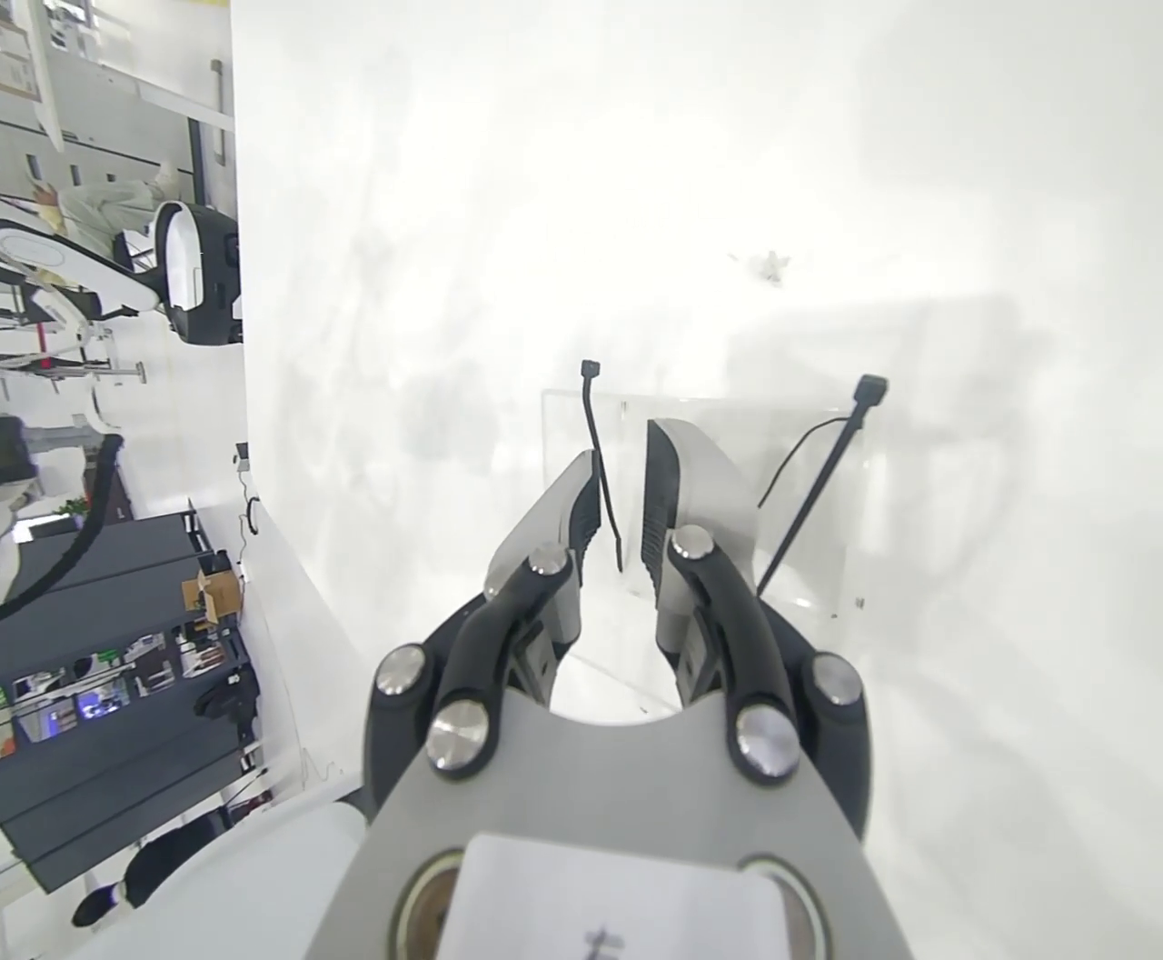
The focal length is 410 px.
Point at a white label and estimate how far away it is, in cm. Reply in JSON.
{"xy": [527, 898], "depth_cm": 4.5}
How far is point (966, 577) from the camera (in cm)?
10.6
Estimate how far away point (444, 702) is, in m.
0.061
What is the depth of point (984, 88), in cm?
9.2
